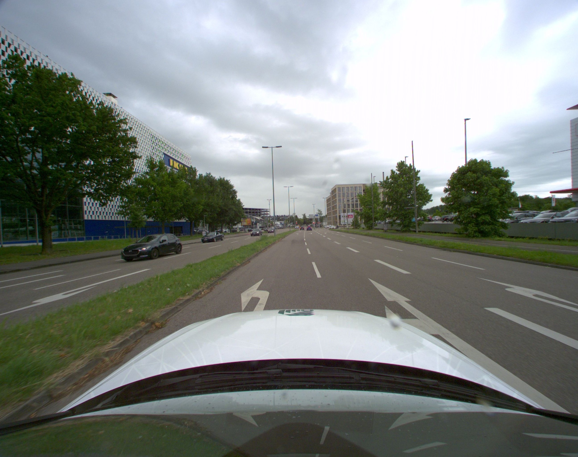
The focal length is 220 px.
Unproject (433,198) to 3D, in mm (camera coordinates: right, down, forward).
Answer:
(18001, -3645, 27789)

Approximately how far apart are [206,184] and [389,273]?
52492 millimetres

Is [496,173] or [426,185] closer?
[496,173]

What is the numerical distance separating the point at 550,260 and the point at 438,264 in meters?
4.06

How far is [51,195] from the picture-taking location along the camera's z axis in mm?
18352

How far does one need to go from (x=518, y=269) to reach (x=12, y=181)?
96.6 ft

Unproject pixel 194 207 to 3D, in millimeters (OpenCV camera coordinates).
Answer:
(-19039, -3746, 41715)

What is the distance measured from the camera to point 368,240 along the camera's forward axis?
849 inches

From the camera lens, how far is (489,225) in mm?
17044

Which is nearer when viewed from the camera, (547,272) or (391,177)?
(547,272)

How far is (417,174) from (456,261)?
84.1ft

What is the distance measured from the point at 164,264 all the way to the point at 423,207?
1227 inches

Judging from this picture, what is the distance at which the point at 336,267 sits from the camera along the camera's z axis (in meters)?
7.85

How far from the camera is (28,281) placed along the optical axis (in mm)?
7417

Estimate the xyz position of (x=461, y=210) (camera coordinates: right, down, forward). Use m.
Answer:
(15.61, -1.54, 20.05)

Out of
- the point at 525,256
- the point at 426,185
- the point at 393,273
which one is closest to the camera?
the point at 393,273

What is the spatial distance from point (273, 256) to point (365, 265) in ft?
15.4

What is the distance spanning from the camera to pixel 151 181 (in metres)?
35.7

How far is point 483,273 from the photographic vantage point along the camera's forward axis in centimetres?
662

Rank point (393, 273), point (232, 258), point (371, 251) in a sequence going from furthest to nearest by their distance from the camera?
point (371, 251) > point (232, 258) > point (393, 273)

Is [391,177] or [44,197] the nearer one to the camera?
[44,197]

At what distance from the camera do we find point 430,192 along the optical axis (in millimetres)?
30331

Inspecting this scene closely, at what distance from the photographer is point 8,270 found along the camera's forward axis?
10985 millimetres
